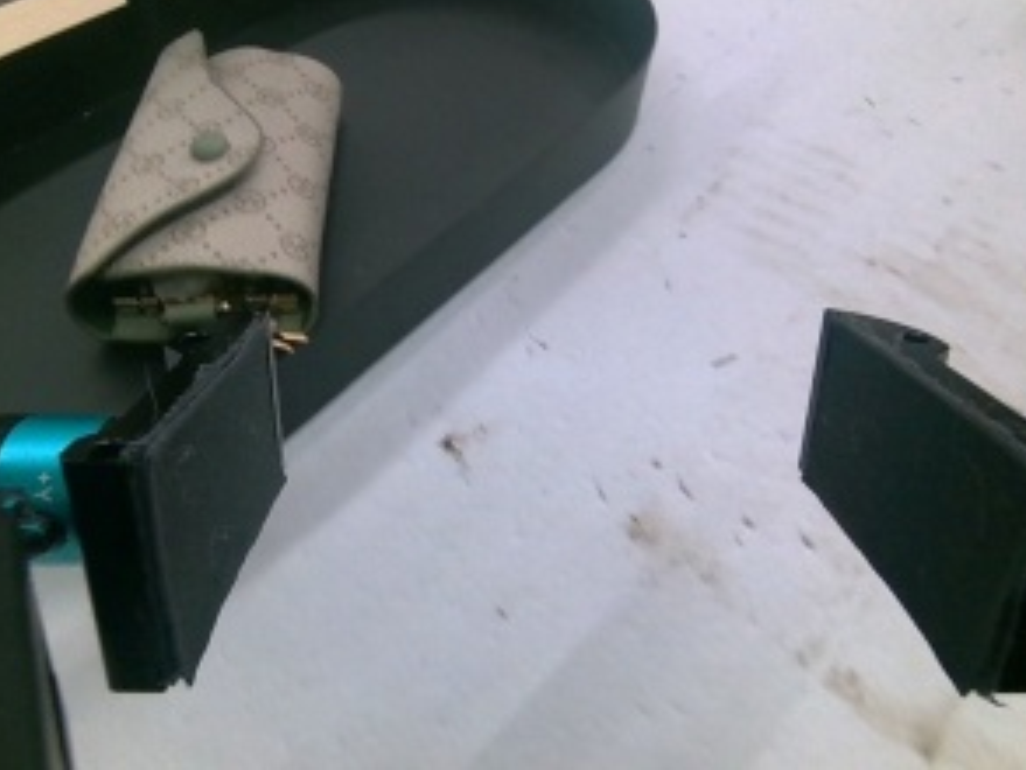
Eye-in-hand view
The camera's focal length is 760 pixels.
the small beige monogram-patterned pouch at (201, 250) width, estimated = 0.058 m.
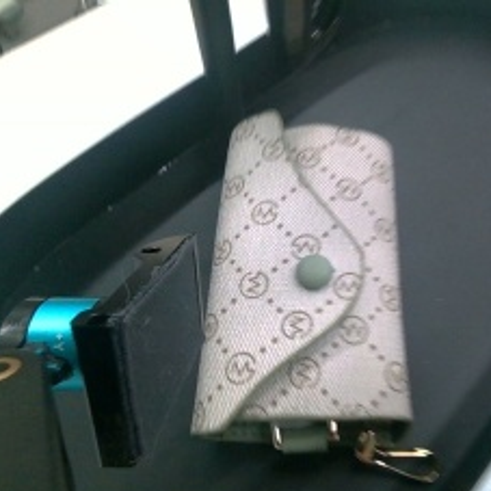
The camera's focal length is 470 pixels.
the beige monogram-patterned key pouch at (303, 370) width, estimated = 0.056 m.
